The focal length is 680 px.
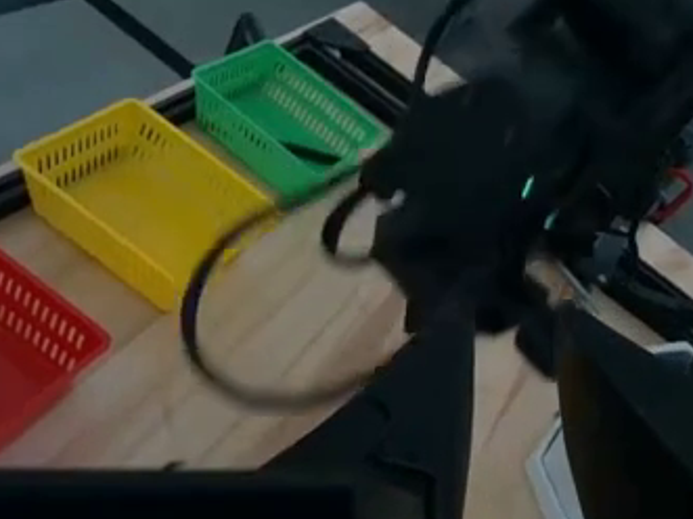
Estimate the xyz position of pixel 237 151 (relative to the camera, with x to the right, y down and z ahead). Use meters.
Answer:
(-0.097, -0.099, 0.643)

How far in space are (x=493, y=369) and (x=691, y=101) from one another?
0.355 m

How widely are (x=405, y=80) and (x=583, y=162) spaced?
52.3 cm

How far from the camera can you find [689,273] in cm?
81.3

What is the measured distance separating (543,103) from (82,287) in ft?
1.215

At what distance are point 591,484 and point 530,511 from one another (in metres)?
0.494

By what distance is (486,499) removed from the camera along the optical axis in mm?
528

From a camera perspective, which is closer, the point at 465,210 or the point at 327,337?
the point at 465,210

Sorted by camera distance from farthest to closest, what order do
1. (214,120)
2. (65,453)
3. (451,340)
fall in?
(214,120) > (65,453) > (451,340)

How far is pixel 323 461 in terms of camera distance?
0.206 feet

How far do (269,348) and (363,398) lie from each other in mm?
474

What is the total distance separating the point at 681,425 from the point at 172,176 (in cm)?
56.1

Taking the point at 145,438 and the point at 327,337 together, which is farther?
the point at 327,337

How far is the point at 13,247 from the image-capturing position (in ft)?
1.701

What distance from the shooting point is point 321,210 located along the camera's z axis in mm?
652

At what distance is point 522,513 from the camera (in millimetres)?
531

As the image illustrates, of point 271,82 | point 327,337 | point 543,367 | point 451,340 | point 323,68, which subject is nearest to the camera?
point 451,340

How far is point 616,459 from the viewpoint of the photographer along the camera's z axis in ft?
0.246

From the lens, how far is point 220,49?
6.761 ft

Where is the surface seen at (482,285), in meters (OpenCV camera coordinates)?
(0.070, 0.013, 0.342)

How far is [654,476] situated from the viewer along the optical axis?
65mm

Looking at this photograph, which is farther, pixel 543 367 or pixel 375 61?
pixel 375 61

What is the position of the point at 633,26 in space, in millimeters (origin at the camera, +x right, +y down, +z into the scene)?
(132, -108, 293)
